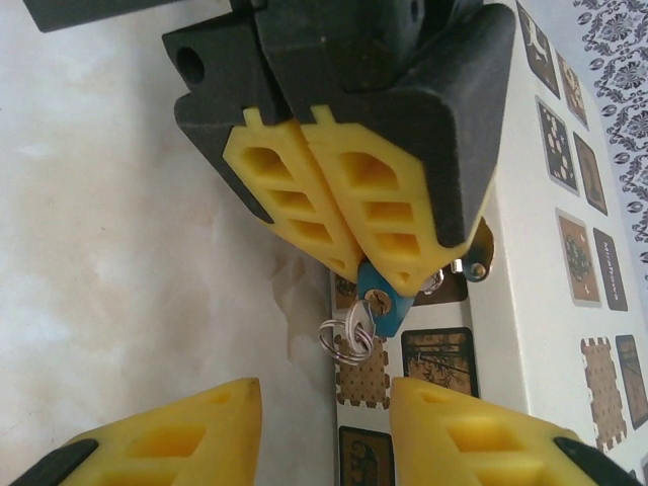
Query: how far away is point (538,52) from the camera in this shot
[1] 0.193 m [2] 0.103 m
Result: [1] 0.193 m
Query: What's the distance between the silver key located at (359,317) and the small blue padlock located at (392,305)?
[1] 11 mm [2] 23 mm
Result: [1] 11 mm
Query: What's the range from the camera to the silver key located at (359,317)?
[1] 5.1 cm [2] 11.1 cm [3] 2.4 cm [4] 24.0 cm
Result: [2] 11.1 cm
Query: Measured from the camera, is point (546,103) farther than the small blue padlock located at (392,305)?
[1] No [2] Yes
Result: [2] Yes
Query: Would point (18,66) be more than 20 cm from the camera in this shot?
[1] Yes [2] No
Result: [2] No
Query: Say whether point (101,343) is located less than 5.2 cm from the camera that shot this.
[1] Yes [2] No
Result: [2] No
